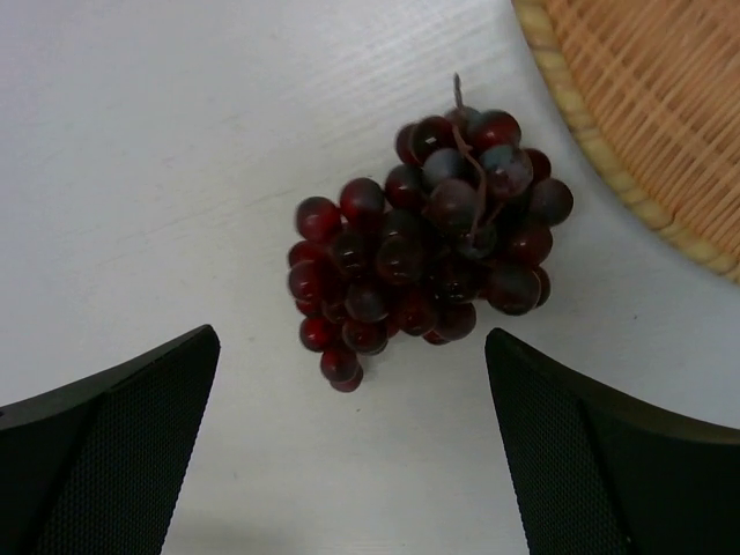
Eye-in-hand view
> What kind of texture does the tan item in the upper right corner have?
It has a woven, wicker-like texture with a thicker rim.
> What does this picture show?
A bunch of dark red grapes lies on a white surface between two dark gripper fingers, with part of a woven basket-like item at the upper right.
> whether pixel x=355, y=42 is farther from the viewer than the grapes near x=428, y=232
Reply YES or NO.
YES
> What's the z-distance of the table near x=139, y=139 from the camera? (Unit: cm)
24.7 centimetres
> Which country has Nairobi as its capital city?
Nairobi is the capital of Kenya.
> Checking: how far is pixel x=434, y=207 from my camera right now? (Unit: cm)
15.1 centimetres
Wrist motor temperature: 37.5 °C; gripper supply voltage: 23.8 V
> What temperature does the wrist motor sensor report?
The wrist motor sensor reports 37.5 °C.
> Compute the depth of the point near x=659, y=104 in camera coordinates. (Unit: cm)
17.0 centimetres
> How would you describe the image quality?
Slightly soft and grainy
